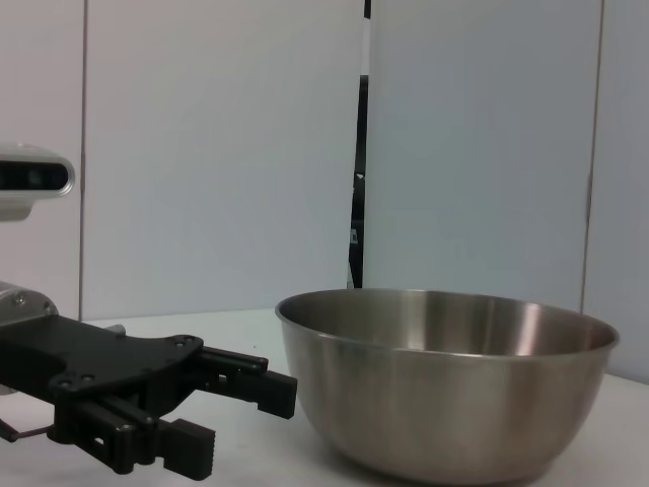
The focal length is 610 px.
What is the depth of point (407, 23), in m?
0.905
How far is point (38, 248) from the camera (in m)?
0.733
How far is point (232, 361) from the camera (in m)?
0.310
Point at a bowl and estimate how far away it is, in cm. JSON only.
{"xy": [436, 388], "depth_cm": 30.7}
